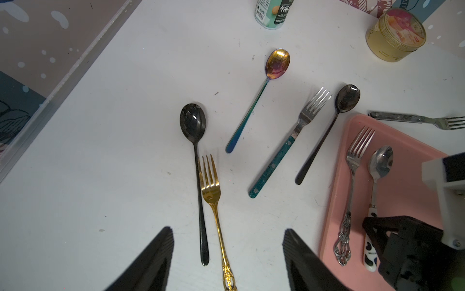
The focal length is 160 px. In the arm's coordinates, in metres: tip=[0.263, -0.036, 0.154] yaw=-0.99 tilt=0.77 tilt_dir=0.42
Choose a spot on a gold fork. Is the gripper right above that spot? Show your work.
Gold fork: pixel (210, 190)
Going straight down, the gripper lands at: (214, 210)
Offset right in the picture ≈ -0.005 m
Offset up in the picture ≈ 0.026 m
Picture right, in the arm's axes = (cos(yaw), sin(yaw)) = (cos(-0.99), sin(-0.99)) = (0.549, -0.836)
Picture up, in the arm's axes = (-sin(yaw), cos(yaw)) = (0.836, 0.549)
Move = offset right × picture right + offset up × picture up = -0.005 × (0.549, -0.836) + 0.026 × (0.836, 0.549) = (0.019, 0.018) m
Target = tip + move = (0.263, -0.036) + (0.019, 0.018) = (0.282, -0.018) m
Length of the move = √(0.019² + 0.018²) = 0.026 m
Lined up (within 0.02 m)? 0.026 ≥ 0.02, so no
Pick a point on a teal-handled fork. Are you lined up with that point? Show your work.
Teal-handled fork: pixel (313, 106)
Going straight down, the gripper lands at: (214, 210)
Offset right in the picture ≈ 0.182 m
Offset up in the picture ≈ 0.169 m
Picture right, in the arm's axes = (cos(yaw), sin(yaw)) = (cos(-0.99), sin(-0.99)) = (0.549, -0.836)
Picture up, in the arm's axes = (-sin(yaw), cos(yaw)) = (0.836, 0.549)
Move = offset right × picture right + offset up × picture up = 0.182 × (0.549, -0.836) + 0.169 × (0.836, 0.549) = (0.241, -0.059) m
Target = tip + move = (0.263, -0.036) + (0.241, -0.059) = (0.504, -0.095) m
Length of the move = √(0.241² + (-0.059)²) = 0.248 m
Lined up (within 0.02 m)? 0.248 ≥ 0.02, so no
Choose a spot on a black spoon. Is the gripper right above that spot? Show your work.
Black spoon: pixel (347, 98)
Going straight down, the gripper lands at: (214, 210)
Offset right in the picture ≈ 0.242 m
Offset up in the picture ≈ 0.180 m
Picture right, in the arm's axes = (cos(yaw), sin(yaw)) = (cos(-0.99), sin(-0.99)) = (0.549, -0.836)
Picture up, in the arm's axes = (-sin(yaw), cos(yaw)) = (0.836, 0.549)
Move = offset right × picture right + offset up × picture up = 0.242 × (0.549, -0.836) + 0.180 × (0.836, 0.549) = (0.283, -0.103) m
Target = tip + move = (0.263, -0.036) + (0.283, -0.103) = (0.546, -0.139) m
Length of the move = √(0.283² + (-0.103)²) = 0.301 m
Lined up (within 0.02 m)? 0.301 ≥ 0.02, so no
